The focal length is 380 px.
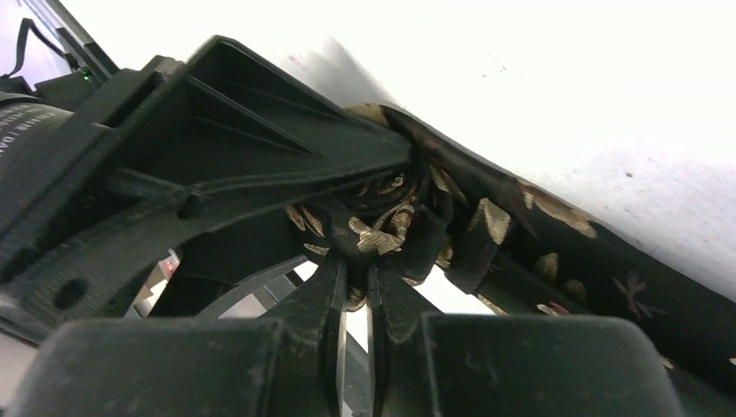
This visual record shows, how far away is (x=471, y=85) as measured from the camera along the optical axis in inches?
4.80

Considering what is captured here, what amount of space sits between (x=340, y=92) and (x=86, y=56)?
0.454 meters

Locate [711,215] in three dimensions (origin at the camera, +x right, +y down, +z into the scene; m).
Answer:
(0.087, 0.002, 0.093)

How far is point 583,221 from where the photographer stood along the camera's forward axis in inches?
4.55

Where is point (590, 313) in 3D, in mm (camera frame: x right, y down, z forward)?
(73, 34, 121)

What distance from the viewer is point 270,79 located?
0.136 meters

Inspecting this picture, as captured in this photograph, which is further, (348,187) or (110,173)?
(348,187)

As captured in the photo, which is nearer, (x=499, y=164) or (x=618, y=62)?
(x=618, y=62)

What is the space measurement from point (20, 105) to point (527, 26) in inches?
6.30

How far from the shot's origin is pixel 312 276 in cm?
10.7

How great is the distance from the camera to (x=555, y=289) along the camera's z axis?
0.127 meters

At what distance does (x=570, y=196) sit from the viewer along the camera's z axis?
11.7cm

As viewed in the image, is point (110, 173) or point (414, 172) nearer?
point (110, 173)

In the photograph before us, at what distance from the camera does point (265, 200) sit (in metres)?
0.119

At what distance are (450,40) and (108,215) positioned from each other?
0.369 ft

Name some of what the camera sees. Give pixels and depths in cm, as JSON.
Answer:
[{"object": "gathered folds", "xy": [383, 221], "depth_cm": 13.3}]

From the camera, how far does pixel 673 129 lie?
0.090 m

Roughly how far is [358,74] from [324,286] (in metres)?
0.095
